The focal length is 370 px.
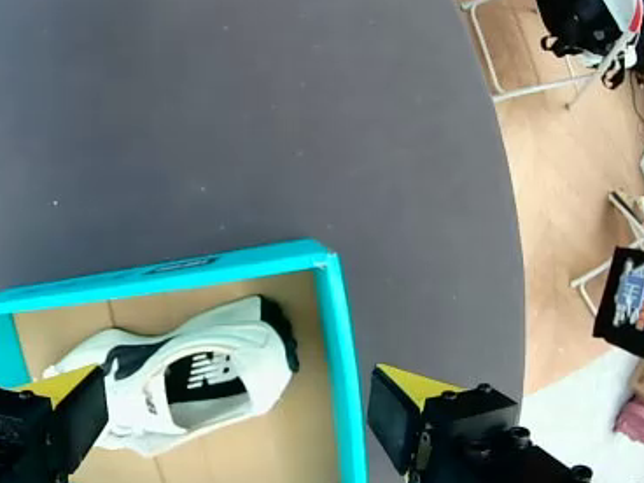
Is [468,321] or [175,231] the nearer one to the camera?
[175,231]

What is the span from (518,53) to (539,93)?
172 mm

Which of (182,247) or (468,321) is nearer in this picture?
(182,247)

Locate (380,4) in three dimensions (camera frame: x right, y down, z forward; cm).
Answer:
(7.9, -25.9, 34.9)

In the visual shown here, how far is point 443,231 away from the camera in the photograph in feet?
1.209

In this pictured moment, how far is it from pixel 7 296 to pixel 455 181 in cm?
45.7

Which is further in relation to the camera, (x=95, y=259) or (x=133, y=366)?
(x=95, y=259)

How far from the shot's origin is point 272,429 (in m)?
0.355

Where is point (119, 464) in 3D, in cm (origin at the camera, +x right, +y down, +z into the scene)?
(-22.7, 27.7, 33.9)

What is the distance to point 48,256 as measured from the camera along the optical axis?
32.4 centimetres

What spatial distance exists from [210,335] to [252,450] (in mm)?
178

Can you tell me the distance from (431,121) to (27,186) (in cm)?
45.2

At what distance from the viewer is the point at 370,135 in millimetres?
355

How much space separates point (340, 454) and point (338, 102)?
36.5 cm

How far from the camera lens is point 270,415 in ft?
1.161

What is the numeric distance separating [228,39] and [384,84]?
167 millimetres

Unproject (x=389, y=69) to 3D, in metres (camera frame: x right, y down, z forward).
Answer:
(0.077, -0.176, 0.354)

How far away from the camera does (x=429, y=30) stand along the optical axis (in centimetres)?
35.7

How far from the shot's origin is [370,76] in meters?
0.352

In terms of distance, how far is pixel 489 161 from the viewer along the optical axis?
371 millimetres

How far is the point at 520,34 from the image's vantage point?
116.7 centimetres
